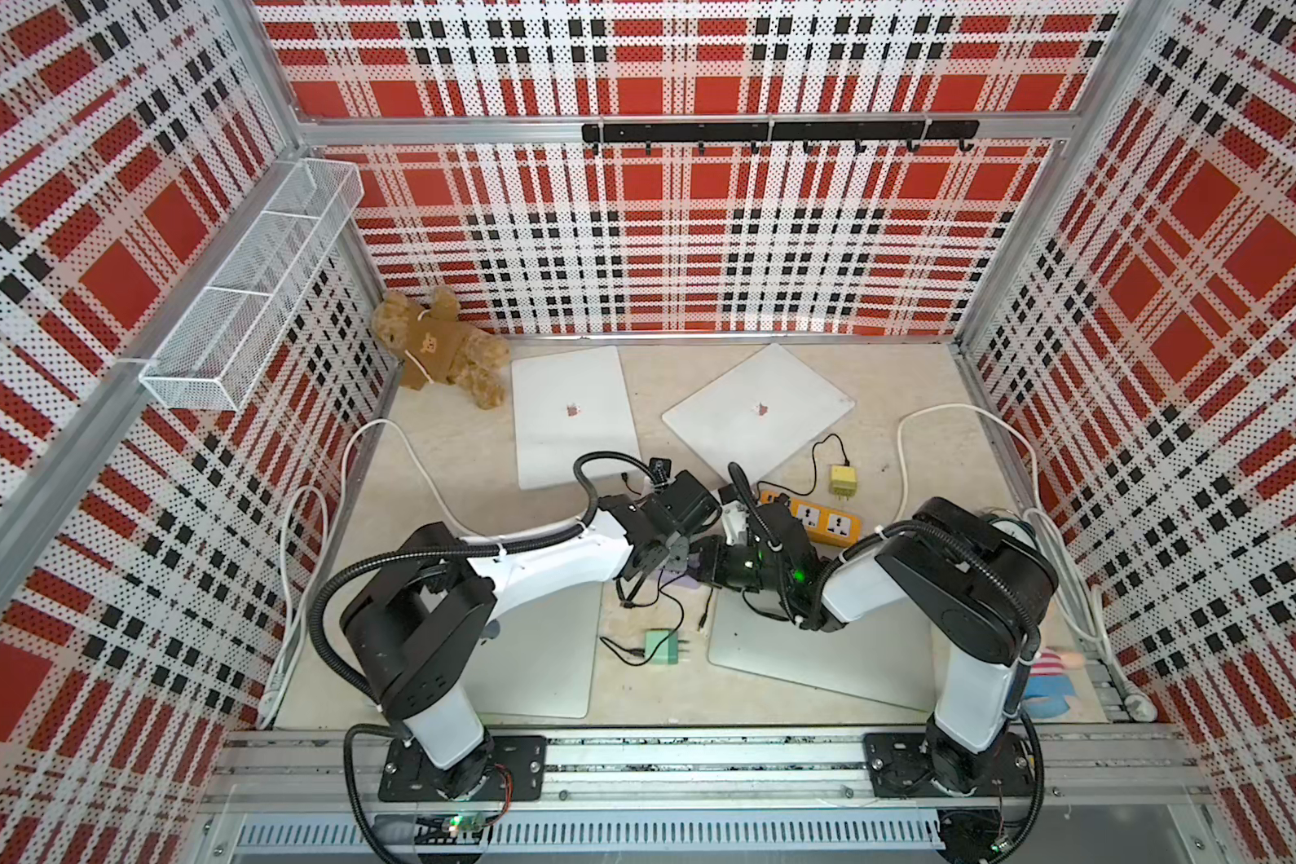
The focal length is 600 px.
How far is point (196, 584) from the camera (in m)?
0.728
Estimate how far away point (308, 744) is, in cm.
78.3
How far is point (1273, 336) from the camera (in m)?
0.650
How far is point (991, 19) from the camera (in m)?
0.816
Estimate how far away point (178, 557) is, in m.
0.707
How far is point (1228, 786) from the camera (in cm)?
71.1
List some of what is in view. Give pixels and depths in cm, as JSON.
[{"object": "aluminium base rail", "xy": [614, 800], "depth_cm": 73.9}, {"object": "white wire mesh shelf", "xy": [209, 357], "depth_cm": 69.5}, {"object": "black hook rail", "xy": [753, 134], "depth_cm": 90.0}, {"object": "brown teddy bear", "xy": [432, 343], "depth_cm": 111.5}]
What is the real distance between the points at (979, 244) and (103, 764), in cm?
141.9
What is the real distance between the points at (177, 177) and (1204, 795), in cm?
145.2
